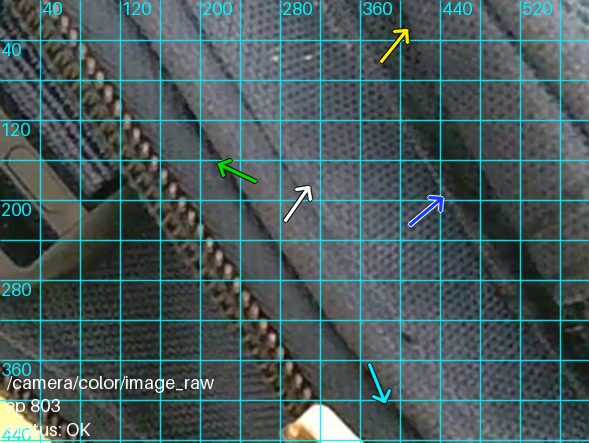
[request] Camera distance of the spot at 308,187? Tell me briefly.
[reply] 7.8 centimetres.
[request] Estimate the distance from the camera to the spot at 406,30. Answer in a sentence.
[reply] That's 8.2 centimetres.
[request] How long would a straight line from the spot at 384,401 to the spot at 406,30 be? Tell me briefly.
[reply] Approximately 3.6 centimetres.
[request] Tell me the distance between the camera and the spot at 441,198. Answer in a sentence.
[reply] I'd say 8.2 centimetres.
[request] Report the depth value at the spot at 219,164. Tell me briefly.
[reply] About 7.8 centimetres.
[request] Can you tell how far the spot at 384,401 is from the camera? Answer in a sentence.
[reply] Its depth is about 7.8 centimetres.
